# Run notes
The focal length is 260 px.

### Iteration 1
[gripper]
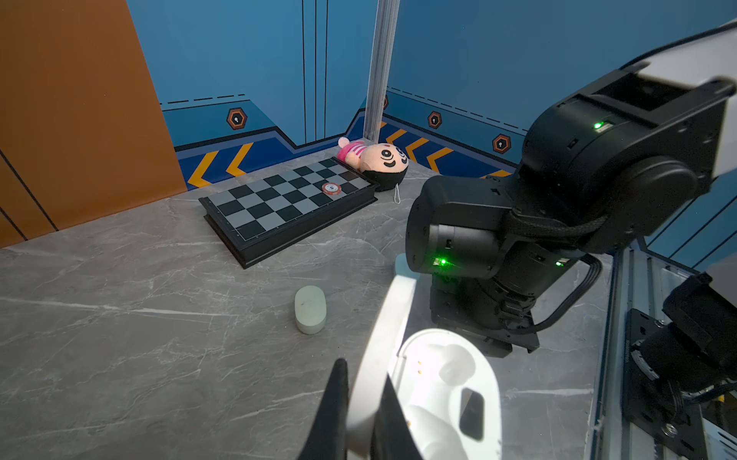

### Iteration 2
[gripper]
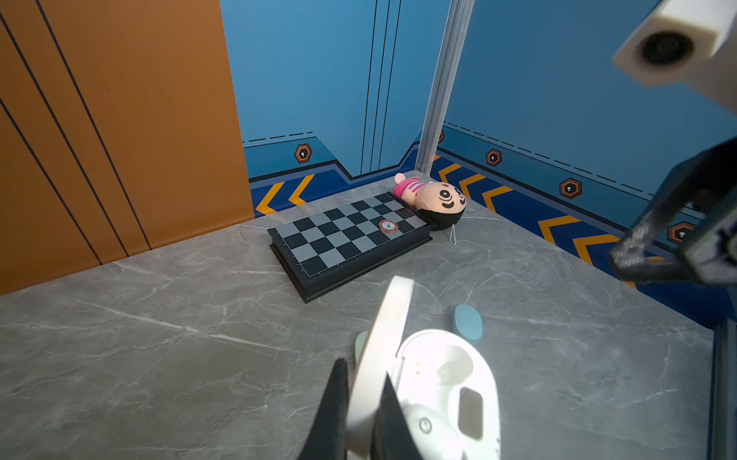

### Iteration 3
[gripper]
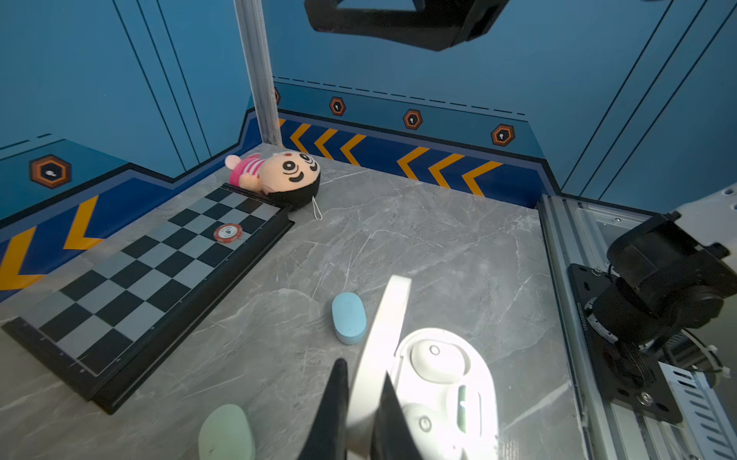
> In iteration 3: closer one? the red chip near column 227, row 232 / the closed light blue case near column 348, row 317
The closed light blue case
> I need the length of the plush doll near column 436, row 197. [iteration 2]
~7.2 inches
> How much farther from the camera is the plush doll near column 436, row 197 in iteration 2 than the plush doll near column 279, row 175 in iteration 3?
4.6 inches
